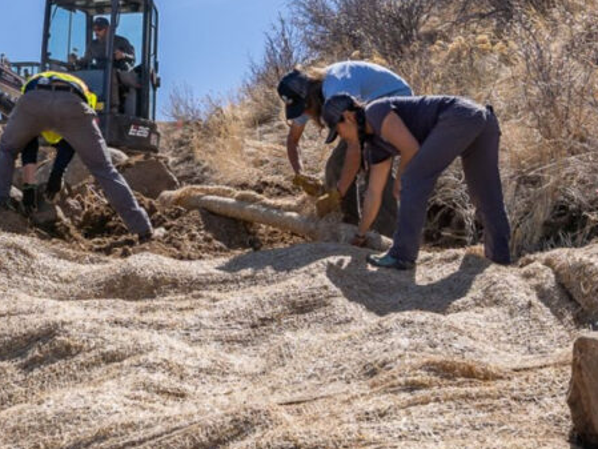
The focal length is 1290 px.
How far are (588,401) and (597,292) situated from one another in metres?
1.73

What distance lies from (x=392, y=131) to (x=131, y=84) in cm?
657

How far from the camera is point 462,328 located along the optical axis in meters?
5.33

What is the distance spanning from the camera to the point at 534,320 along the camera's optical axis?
18.0 ft

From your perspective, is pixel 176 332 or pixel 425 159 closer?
pixel 176 332

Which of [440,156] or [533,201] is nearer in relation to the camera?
[440,156]

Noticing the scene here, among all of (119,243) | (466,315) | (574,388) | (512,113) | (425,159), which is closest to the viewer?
(574,388)

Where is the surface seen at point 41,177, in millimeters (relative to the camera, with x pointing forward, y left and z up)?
(9029, 1818, 331)

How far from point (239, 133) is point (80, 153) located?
163 inches

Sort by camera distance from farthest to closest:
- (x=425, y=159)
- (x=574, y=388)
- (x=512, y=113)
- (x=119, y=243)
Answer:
(x=512, y=113), (x=119, y=243), (x=425, y=159), (x=574, y=388)

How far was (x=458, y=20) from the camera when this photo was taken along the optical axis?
15.2m

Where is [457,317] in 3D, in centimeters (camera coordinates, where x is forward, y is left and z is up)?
(550, -65, -39)

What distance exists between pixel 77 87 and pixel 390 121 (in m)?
2.18

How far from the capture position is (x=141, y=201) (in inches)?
358

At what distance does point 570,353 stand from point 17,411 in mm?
2024

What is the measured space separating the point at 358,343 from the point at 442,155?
5.91 feet

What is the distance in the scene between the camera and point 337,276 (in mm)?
6195

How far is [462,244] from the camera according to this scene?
8221 millimetres

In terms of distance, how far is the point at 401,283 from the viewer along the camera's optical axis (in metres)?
6.25

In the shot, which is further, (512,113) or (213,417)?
(512,113)

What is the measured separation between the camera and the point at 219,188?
344 inches

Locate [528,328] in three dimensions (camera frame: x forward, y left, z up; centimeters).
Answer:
(542, -92, -42)

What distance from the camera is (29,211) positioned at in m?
8.32
